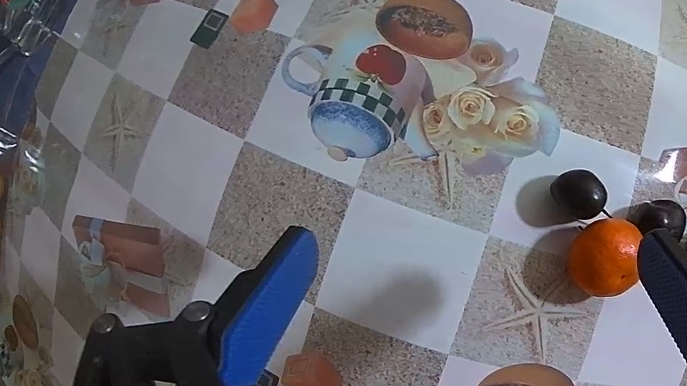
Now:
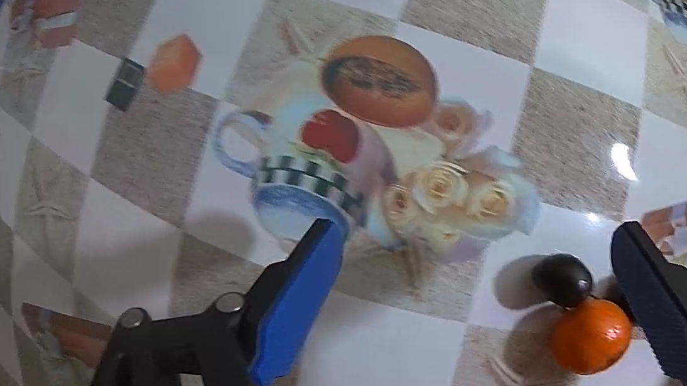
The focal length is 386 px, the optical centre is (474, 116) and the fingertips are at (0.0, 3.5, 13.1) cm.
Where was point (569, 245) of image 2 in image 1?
[587, 164]
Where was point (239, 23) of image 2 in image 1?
out of view
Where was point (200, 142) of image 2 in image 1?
[270, 69]
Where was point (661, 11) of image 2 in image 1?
out of view
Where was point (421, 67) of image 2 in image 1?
[459, 14]
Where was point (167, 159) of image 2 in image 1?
[239, 83]
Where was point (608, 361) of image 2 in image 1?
[624, 279]
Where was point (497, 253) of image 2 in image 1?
[519, 169]
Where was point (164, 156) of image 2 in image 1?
[237, 81]
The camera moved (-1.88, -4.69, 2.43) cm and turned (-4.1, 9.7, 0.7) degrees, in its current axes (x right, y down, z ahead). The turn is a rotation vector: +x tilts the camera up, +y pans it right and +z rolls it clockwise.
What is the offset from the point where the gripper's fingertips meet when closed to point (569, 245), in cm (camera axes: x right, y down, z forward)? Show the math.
Same point in image 1: (587, 164)
Lens distortion: small
Corrected for the turn = (587, 164) rotated by (4.1, -9.7, -0.7) degrees = (519, 134)
Shift in y = 134 - 245 = -111 px
Pixels from centre = 134 - 116 = 18 px
Depth = (focal length · move down - pixels from centre · move ahead) / shift = (386 · (-4.69) - 18 · 2.43) / (-111) = (-1810.34 - 43.74) / (-111) = -1854.08 / (-111) = 16.7 cm
Right of the camera ≈ 4.4 cm
Down from the camera ≈ 5.9 cm
Offset = (right, down, depth) - fingertips = (4.4, 5.9, 16.7) - (0.0, 3.5, 13.1) = (4.4, 2.4, 3.6) cm
Between the fingers? no
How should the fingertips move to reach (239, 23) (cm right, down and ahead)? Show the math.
Same point in image 1: out of view, so can't triangulate
Depth ≈ 15.1 cm
Right of the camera ≈ -10.9 cm
Down from the camera ≈ -4.3 cm
Offset = (right, down, depth) - fingertips = (-10.9, -4.3, 15.1) - (0.0, 3.5, 13.1) = (-10.9, -7.8, 2.0) cm
Between the fingers? no
